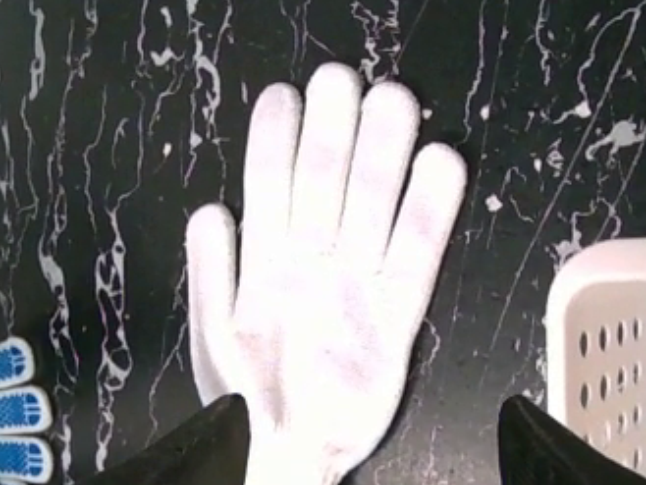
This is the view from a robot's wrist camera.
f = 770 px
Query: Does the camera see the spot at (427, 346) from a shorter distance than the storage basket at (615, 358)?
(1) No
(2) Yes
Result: (1)
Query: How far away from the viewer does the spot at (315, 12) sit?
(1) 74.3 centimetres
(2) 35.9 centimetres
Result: (2)
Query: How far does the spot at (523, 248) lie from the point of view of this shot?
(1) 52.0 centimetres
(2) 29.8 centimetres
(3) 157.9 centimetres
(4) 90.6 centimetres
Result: (2)
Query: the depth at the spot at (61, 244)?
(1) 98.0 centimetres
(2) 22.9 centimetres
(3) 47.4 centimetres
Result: (3)
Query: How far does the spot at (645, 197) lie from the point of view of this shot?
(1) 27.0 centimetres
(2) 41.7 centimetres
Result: (1)
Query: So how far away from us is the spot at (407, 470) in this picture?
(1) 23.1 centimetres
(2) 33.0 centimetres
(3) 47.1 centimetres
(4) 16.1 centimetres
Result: (2)
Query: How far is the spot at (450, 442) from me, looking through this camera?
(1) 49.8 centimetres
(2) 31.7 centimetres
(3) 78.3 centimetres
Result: (2)
